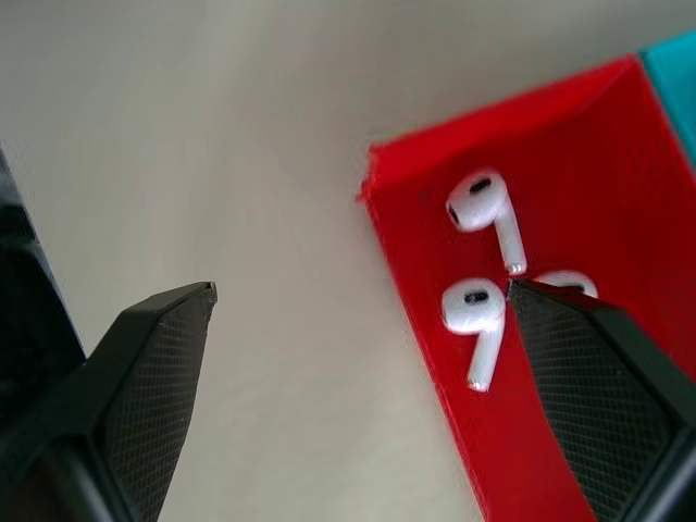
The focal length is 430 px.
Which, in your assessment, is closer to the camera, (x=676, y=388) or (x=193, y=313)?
(x=676, y=388)

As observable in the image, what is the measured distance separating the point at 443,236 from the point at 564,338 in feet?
0.303

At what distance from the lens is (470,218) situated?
0.156 meters

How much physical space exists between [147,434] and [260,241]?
11.6 cm

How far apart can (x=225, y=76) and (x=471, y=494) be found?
197 mm

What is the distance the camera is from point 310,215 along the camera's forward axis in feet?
0.575

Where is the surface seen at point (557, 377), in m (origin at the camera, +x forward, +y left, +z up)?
(0.082, -0.042, -0.023)

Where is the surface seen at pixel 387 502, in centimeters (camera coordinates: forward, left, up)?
(16.4, -1.8, -9.5)

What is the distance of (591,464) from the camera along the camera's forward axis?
71 mm

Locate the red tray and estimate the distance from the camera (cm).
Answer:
(434, 230), 16.9 cm

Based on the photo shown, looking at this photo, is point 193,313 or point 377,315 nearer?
point 193,313

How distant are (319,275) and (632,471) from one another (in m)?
0.125

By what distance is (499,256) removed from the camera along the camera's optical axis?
167mm

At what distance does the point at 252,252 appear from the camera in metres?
0.175

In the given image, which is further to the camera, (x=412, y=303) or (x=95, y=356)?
(x=412, y=303)

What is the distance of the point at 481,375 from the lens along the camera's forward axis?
6.13 inches

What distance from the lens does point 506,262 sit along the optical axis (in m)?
0.159

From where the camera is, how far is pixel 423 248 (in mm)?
169
